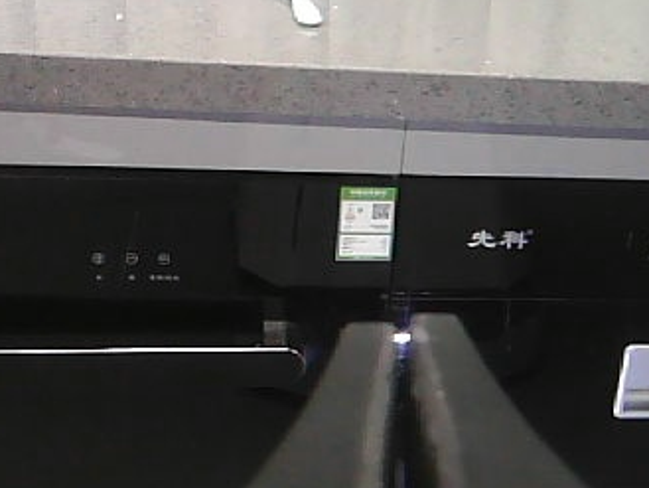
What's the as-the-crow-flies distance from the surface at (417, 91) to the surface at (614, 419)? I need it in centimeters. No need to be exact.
36 centimeters.
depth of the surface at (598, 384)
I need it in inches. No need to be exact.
34 inches.
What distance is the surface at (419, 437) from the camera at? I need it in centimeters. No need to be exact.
10 centimeters.
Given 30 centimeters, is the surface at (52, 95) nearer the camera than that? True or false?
False.
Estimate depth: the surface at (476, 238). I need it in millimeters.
783 millimeters.
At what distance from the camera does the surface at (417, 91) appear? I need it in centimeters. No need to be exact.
71 centimeters.
